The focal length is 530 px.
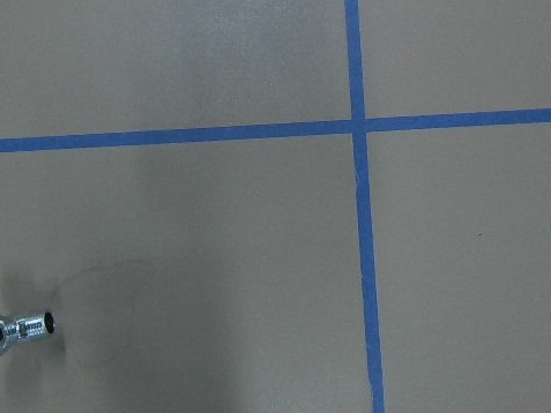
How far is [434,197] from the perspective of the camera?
39.7 centimetres

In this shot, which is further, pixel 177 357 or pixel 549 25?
pixel 549 25

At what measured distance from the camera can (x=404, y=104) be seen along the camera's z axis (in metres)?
0.402

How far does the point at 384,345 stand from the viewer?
1.268 ft

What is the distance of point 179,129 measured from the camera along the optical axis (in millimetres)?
395

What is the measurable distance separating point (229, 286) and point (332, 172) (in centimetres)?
11.3

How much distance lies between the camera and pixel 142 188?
1.283ft

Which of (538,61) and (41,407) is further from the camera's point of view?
(538,61)

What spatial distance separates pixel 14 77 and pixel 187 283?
202 mm

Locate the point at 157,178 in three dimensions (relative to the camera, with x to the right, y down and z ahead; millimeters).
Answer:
(-87, -21, 392)

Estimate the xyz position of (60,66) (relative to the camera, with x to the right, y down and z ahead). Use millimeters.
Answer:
(-161, -105, 397)

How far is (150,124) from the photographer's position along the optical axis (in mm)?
395

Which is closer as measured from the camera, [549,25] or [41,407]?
[41,407]

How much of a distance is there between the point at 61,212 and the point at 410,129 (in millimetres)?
265

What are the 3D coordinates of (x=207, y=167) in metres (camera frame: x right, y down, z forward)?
(-0.051, -0.029, 0.394)

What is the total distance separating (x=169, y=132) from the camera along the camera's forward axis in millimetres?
395

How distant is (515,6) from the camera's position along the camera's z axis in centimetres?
41.1

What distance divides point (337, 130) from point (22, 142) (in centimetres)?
23.4

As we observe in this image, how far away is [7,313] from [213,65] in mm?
237

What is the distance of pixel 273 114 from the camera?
15.69 inches

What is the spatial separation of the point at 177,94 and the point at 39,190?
124mm
